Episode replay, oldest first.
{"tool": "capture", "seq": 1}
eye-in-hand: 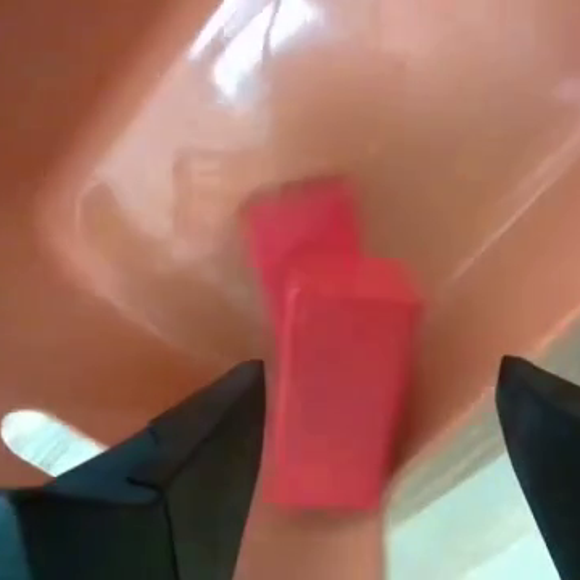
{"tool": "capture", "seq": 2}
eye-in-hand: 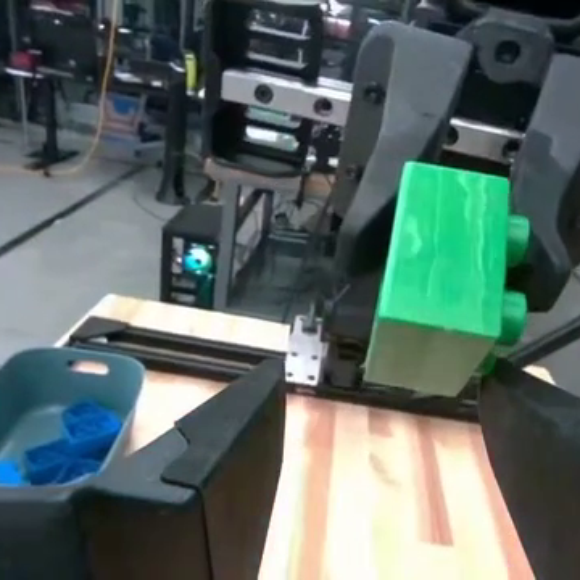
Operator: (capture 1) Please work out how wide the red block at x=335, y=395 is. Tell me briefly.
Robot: 3.1 centimetres or so.
